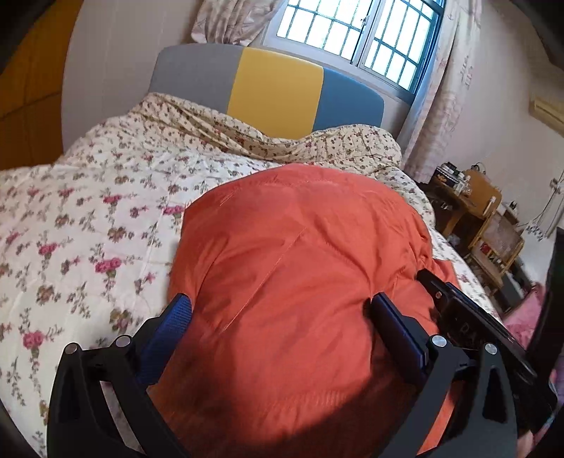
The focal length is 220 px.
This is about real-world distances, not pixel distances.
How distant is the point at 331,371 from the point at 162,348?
7.2 centimetres

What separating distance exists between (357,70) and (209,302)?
4.855ft

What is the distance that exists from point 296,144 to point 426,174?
3.287 feet

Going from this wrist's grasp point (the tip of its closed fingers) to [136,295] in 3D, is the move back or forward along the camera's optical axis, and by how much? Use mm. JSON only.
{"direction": "forward", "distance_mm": 28}

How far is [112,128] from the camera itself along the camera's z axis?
466 mm

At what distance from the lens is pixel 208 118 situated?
2.374ft

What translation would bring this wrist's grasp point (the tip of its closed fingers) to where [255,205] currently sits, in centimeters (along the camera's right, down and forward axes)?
(-1.7, -5.3, 0.2)

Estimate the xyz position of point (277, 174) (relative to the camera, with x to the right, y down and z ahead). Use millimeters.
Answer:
(-4, -50, 173)

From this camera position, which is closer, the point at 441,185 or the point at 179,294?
the point at 179,294

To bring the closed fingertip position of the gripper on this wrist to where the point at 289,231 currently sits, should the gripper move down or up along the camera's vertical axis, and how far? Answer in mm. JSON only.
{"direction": "up", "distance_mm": 37}

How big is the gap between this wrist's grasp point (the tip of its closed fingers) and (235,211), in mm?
58

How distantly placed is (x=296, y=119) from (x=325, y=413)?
0.964m

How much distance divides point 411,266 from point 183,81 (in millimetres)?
990

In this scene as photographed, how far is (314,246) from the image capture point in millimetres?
119

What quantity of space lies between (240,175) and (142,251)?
1.067 feet

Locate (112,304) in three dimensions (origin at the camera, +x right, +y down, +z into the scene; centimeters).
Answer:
(-15.0, 6.1, 14.2)

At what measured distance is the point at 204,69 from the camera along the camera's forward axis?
2.182 ft

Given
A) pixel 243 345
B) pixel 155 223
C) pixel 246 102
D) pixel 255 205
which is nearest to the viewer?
pixel 243 345

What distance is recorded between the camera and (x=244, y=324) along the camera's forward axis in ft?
0.288

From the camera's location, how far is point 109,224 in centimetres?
20.4

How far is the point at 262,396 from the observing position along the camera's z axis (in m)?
0.067

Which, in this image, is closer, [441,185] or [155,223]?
[155,223]

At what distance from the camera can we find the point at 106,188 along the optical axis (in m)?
0.243

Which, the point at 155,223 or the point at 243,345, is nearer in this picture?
the point at 243,345

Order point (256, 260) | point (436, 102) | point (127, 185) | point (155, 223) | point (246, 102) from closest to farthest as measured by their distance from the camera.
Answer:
1. point (256, 260)
2. point (155, 223)
3. point (127, 185)
4. point (246, 102)
5. point (436, 102)

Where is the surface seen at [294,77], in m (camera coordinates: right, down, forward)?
(0.055, -0.688, 0.761)

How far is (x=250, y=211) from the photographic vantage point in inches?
5.08
